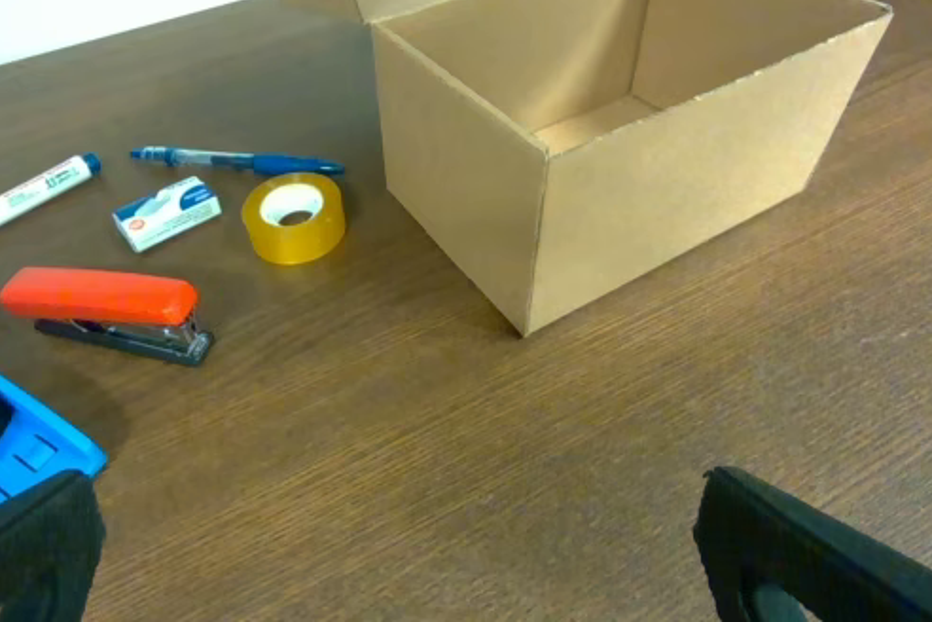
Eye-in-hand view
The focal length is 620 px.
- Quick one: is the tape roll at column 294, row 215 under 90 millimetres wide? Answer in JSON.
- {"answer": true}
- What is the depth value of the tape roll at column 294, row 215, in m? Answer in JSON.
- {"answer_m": 0.330}
